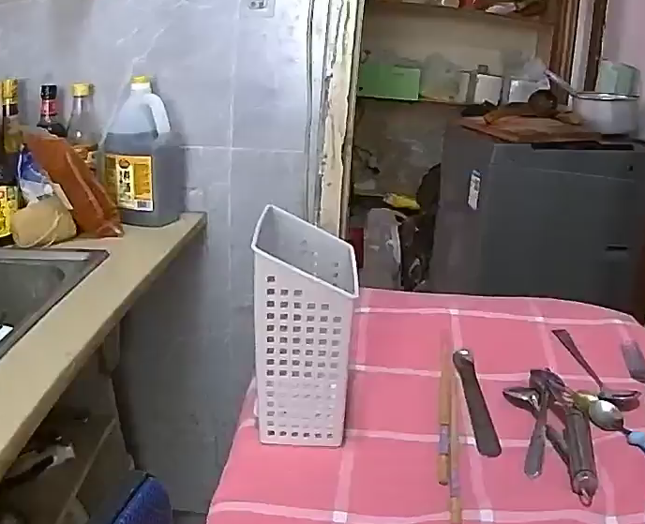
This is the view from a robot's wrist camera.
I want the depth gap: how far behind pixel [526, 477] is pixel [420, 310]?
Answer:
Roughly 0.8 ft.
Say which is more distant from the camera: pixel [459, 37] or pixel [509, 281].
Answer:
Pixel [459, 37].
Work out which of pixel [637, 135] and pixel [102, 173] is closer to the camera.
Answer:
Pixel [102, 173].
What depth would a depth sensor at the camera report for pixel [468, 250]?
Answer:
Roughly 5.0 ft.
